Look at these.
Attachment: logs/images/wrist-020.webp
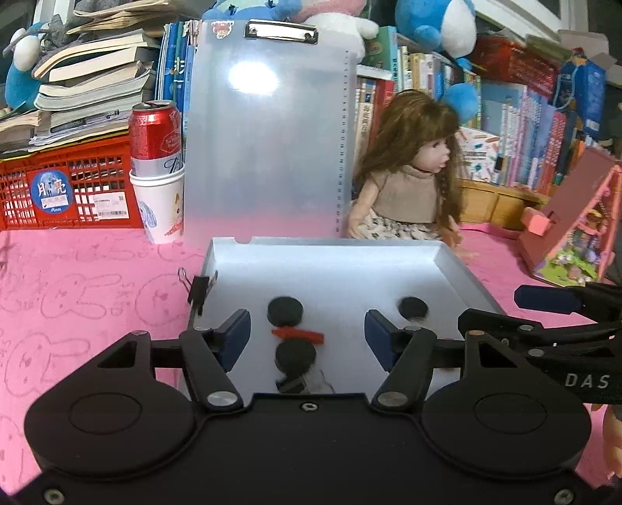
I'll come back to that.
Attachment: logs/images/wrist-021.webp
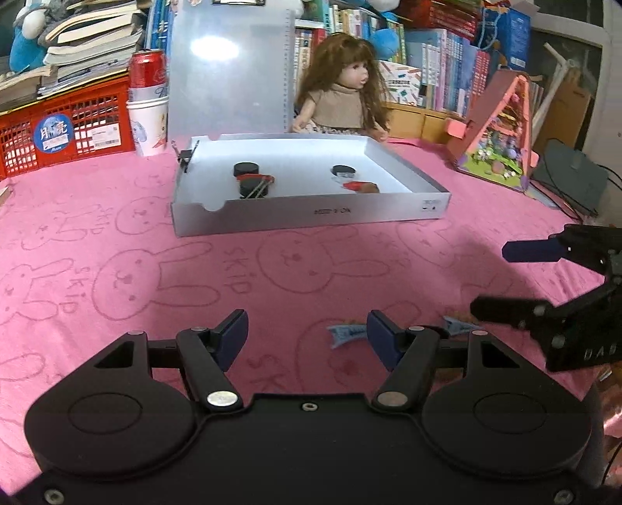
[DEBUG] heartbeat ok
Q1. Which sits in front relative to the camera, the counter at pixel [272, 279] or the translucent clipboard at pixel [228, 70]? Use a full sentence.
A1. Checking the counter at pixel [272, 279] against the translucent clipboard at pixel [228, 70], the one with less depth is the counter.

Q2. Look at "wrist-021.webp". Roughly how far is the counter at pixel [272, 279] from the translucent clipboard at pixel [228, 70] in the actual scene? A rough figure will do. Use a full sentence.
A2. The actual distance between the counter at pixel [272, 279] and the translucent clipboard at pixel [228, 70] is close to 0.41m.

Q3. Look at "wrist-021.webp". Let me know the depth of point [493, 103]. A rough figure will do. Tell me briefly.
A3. The camera is separated from point [493, 103] by 0.43m.

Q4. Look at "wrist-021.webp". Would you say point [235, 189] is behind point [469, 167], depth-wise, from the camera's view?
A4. No

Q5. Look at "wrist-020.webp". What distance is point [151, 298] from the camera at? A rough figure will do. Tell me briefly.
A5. The camera sees point [151, 298] at a depth of 0.27m.

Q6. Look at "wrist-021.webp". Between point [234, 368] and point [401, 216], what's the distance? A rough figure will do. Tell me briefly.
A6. Taking depth into account, point [234, 368] and point [401, 216] are 0.23m apart.

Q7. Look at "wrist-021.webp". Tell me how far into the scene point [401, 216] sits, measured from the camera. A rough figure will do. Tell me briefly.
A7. The estimated depth of point [401, 216] from the camera is 0.31m.

